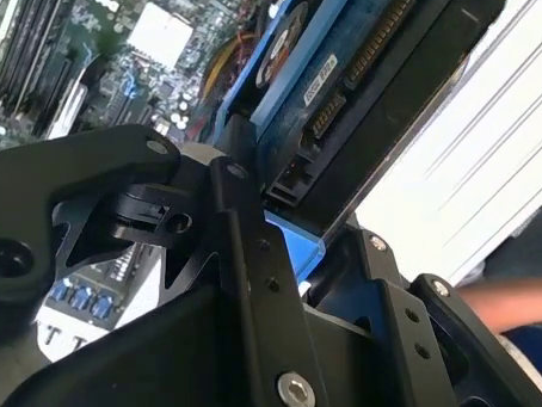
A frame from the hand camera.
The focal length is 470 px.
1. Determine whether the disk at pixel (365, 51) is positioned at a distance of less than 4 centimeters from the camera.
no
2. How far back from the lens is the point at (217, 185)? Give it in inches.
4.1 inches
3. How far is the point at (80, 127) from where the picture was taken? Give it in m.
0.451 meters
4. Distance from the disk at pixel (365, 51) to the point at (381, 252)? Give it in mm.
49 millimeters
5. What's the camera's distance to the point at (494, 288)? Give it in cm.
75.2 centimeters
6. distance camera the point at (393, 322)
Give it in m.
0.089 meters
